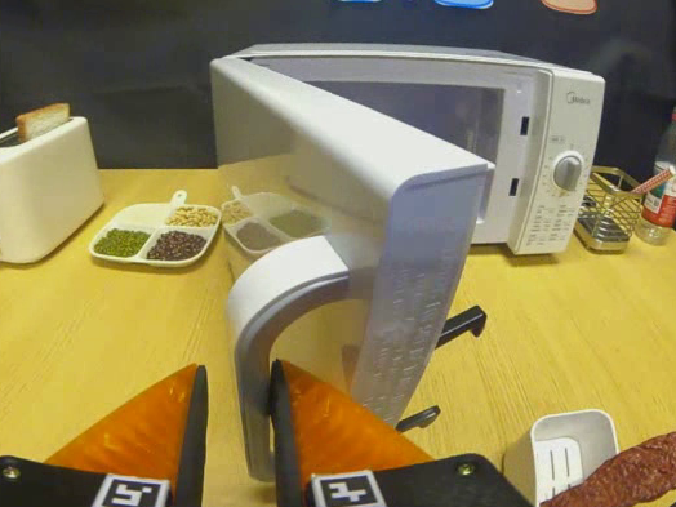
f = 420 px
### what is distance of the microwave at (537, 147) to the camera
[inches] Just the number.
15.1

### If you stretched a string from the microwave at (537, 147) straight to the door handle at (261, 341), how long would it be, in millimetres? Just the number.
373

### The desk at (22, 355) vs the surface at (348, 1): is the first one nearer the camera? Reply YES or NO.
YES

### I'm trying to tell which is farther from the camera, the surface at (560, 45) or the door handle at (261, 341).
surface at (560, 45)

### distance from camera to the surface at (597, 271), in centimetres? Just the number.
44.0

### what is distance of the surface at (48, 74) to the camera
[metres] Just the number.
0.637

